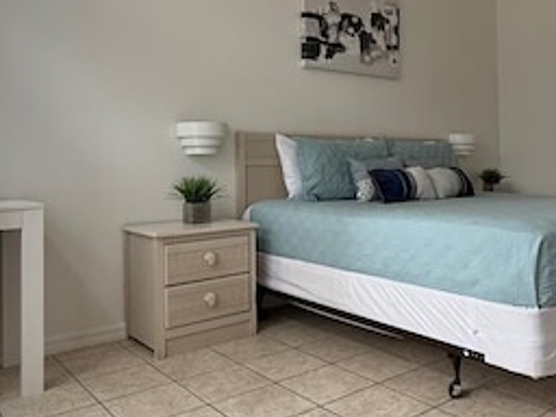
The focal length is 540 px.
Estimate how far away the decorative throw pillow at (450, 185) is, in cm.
388.3
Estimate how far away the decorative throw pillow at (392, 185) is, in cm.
347.7
